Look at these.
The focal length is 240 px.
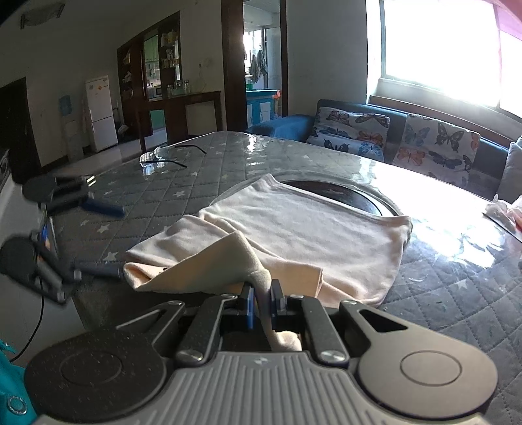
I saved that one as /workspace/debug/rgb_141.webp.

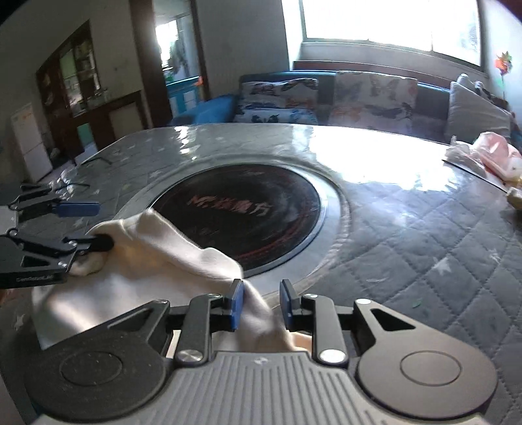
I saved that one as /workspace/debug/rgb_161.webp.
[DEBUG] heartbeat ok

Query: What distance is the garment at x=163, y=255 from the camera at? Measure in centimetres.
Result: 18
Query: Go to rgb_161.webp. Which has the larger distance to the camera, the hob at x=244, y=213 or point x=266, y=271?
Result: hob at x=244, y=213
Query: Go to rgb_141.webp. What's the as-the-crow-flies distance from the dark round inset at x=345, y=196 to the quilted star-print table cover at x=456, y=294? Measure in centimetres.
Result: 26
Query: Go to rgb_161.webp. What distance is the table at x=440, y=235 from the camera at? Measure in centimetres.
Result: 20
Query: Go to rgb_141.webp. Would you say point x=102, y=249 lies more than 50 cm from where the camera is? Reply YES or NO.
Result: NO.
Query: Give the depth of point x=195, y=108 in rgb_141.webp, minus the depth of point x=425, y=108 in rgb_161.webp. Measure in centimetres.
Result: 157
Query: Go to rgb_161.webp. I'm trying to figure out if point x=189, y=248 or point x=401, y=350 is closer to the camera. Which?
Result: point x=401, y=350
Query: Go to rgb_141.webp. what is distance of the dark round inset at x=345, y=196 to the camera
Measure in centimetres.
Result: 42
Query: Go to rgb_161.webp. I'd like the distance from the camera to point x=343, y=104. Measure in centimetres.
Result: 147
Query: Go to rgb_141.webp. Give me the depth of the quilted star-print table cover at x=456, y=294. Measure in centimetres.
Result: 21
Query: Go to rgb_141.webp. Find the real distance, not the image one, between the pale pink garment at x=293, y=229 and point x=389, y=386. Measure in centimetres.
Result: 30
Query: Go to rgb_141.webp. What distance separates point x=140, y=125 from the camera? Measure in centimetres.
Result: 284
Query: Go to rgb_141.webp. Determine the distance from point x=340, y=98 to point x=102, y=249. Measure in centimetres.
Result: 211
